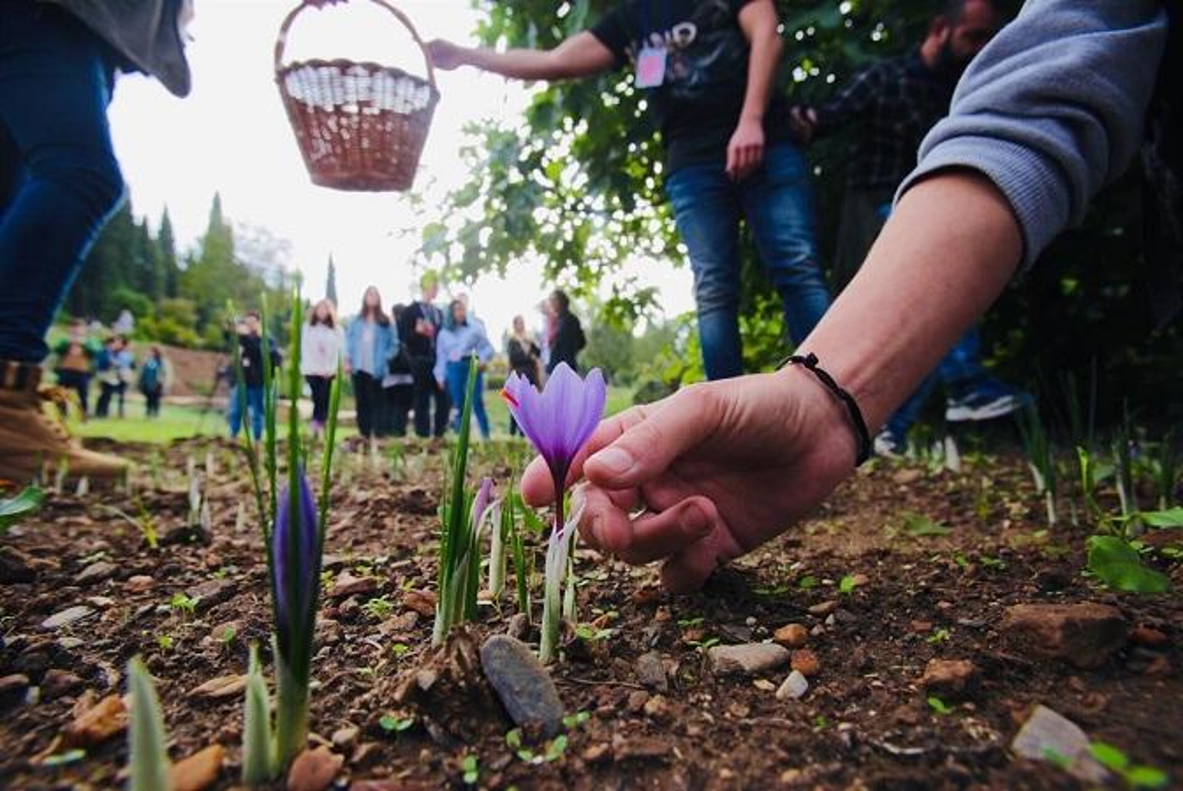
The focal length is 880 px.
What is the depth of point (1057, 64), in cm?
50.0
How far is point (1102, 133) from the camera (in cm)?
51.0
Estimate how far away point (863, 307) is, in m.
0.517
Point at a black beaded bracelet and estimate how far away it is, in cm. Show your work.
Pixel: (842, 399)
Edges: (801, 354), (872, 448)
Size in the image = sqrt((872 - 801)**2 + (448 - 354)**2) = 118 px
Real size ~ 6.9 cm
Distance = focal length * real size / size in the image = 880 * 6.9 / 118 = 51.5 cm
